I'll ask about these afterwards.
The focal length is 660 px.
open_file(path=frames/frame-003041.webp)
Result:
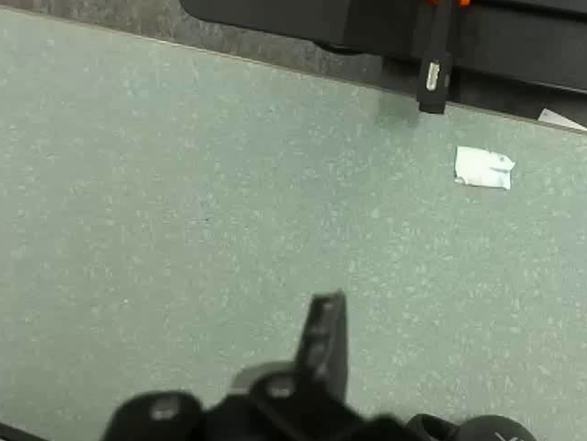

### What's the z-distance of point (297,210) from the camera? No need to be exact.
51 centimeters.

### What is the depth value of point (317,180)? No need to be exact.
50 centimeters.

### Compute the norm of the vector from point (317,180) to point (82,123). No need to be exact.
20 centimeters.

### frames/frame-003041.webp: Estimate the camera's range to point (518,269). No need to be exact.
46 centimeters.

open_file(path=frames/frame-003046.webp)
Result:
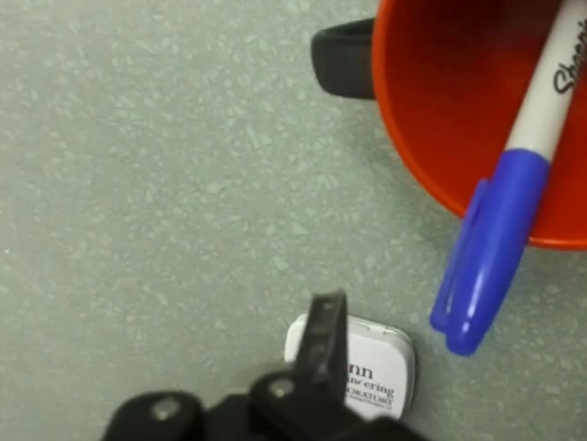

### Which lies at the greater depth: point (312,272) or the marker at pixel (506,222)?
Point (312,272).

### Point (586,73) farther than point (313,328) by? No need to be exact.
6 centimeters.

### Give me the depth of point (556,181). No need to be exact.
17 centimeters.

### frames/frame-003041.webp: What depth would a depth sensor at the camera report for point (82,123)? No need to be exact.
56 centimeters.

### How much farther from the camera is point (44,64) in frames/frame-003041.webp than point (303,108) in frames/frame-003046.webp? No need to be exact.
30 centimeters.

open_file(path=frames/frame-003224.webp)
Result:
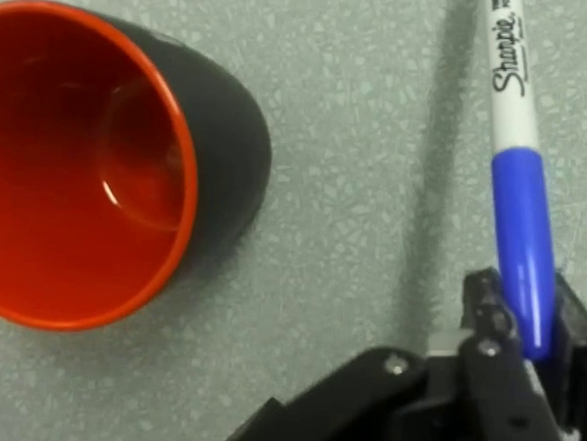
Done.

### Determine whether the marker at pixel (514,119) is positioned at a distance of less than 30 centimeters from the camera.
Yes.

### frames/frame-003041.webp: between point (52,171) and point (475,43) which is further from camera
Point (52,171).

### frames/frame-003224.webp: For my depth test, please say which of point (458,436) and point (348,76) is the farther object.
Point (348,76).

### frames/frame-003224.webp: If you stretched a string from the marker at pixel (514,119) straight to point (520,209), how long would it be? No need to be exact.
3 centimeters.

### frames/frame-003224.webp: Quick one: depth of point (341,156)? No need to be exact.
25 centimeters.

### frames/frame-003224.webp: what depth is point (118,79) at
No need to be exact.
25 centimeters.

